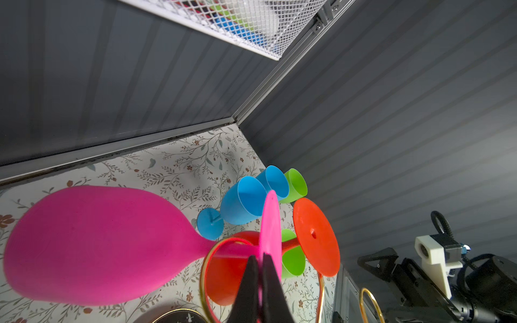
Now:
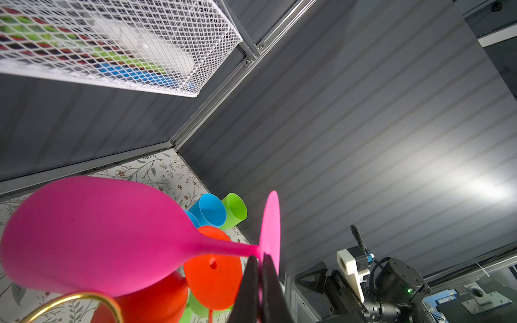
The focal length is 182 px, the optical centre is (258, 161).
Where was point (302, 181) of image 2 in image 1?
[370, 163]
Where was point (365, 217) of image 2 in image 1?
[452, 212]
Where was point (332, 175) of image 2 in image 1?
[411, 158]
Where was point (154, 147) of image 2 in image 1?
[220, 122]
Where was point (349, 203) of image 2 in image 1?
[431, 192]
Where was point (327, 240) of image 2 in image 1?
[394, 231]
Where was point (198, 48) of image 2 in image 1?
out of view
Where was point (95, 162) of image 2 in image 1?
[178, 132]
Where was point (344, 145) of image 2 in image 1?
[433, 122]
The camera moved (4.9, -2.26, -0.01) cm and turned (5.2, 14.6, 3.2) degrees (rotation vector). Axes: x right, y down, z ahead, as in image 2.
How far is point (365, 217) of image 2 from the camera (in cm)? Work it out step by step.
In image 1: (452, 212)
Lens distortion: small
Corrected for the turn = (452, 212) rotated by (-5.2, -14.6, -3.2) degrees = (378, 210)
Shift in x = 378 − 365 = 13 px
Pixels from centre = 378 − 258 = 120 px
Depth = (focal length × move right − pixels from centre × move ahead) ÷ shift = (182 × 4.9 − 120 × (-0.01)) ÷ 13 = (891.8 − (-1.2)) ÷ 13 = 893 ÷ 13 = 68.7 cm
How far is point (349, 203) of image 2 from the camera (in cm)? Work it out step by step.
In image 1: (431, 192)
Lens distortion: small
Corrected for the turn = (431, 192) rotated by (-5.2, -14.6, -3.2) degrees = (362, 195)
Shift in x = 362 − 349 = 13 px
Pixels from centre = 362 − 258 = 104 px
Depth = (focal length × move right − pixels from centre × move ahead) ÷ shift = (182 × 4.9 − 104 × (-0.01)) ÷ 13 = (891.8 − (-1.04)) ÷ 13 = 892.84 ÷ 13 = 68.7 cm
